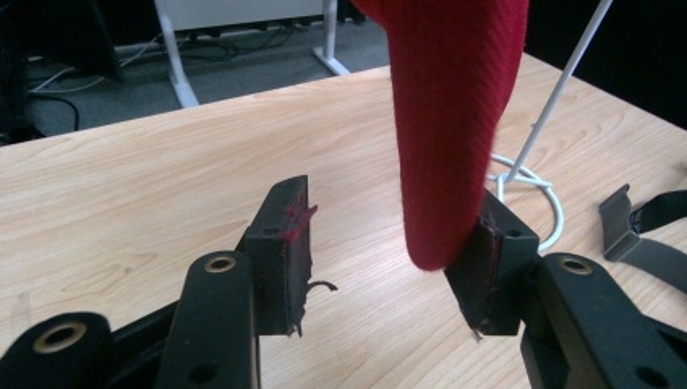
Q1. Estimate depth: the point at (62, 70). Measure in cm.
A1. ~157.2 cm

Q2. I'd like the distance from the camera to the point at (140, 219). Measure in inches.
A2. ~11.3 in

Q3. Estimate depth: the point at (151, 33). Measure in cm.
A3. ~169.1 cm

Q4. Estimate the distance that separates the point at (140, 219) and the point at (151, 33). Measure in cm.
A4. ~178.9 cm

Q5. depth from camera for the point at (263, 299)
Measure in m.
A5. ~0.076 m

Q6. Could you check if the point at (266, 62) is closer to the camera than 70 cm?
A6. no

